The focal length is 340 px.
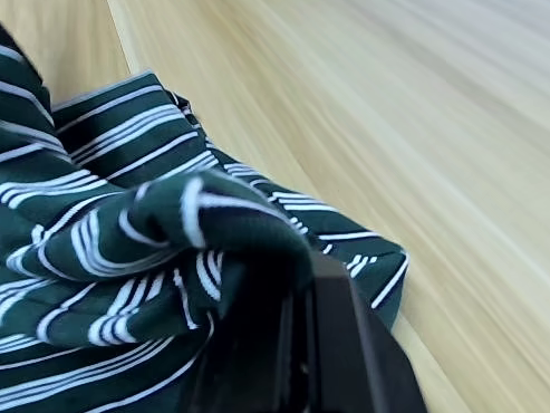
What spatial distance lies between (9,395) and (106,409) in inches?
1.33

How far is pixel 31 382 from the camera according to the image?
0.120 m

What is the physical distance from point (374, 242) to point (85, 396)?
0.410 ft

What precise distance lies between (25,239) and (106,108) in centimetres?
10.0

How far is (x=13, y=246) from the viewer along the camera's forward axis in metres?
0.142

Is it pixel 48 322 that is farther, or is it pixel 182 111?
pixel 182 111

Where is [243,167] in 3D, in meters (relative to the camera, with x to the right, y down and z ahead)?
(-0.017, -0.021, 0.190)

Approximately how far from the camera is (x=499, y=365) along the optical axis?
4.99 inches

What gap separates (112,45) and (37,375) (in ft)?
0.873

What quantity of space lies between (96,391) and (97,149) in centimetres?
12.9

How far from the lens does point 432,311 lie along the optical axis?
0.142 metres

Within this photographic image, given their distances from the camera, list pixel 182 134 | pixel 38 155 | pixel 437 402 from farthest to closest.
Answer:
1. pixel 182 134
2. pixel 38 155
3. pixel 437 402

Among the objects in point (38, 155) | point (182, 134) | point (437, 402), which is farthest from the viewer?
point (182, 134)

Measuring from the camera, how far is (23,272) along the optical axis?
14.1cm

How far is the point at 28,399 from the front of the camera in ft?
0.385

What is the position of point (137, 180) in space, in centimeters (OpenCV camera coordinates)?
(-7.2, -1.3, 18.6)

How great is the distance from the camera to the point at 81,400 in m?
0.117

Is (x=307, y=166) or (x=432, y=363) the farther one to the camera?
(x=307, y=166)

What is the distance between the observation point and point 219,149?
8.48 inches

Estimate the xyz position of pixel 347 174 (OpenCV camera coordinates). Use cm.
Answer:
(4.5, -1.9, 20.6)

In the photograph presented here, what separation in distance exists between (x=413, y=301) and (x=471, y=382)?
0.122 ft

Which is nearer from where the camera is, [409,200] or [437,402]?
[437,402]

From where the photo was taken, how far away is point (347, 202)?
0.189 meters
